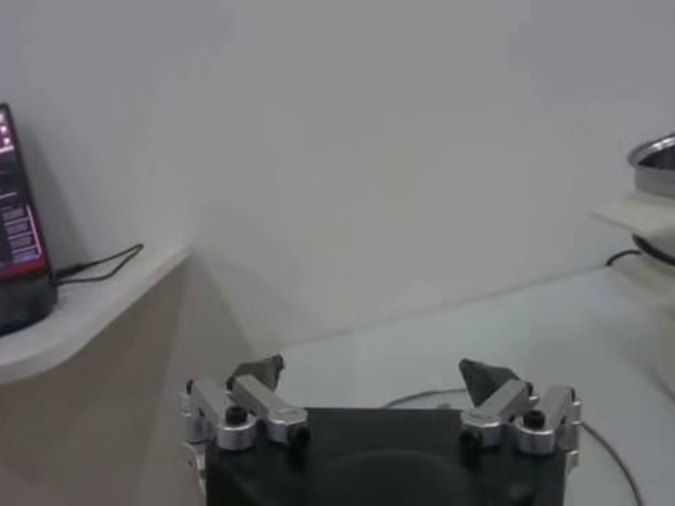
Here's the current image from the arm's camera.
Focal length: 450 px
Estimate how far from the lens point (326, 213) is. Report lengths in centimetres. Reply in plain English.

From where the picture was taken, point (326, 213) is about 67.6 cm away.

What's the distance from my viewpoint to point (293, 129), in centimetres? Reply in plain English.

The distance between the lens and point (293, 129) is 64.3 cm.

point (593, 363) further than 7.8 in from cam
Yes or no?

Yes

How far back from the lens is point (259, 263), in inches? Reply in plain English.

Point (259, 263) has a depth from the camera of 27.8 in.

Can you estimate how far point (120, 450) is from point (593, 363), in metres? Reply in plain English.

Taking depth into account, point (593, 363) and point (120, 450) are 0.789 m apart.

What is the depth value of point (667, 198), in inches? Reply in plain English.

Point (667, 198) has a depth from the camera of 13.1 in.

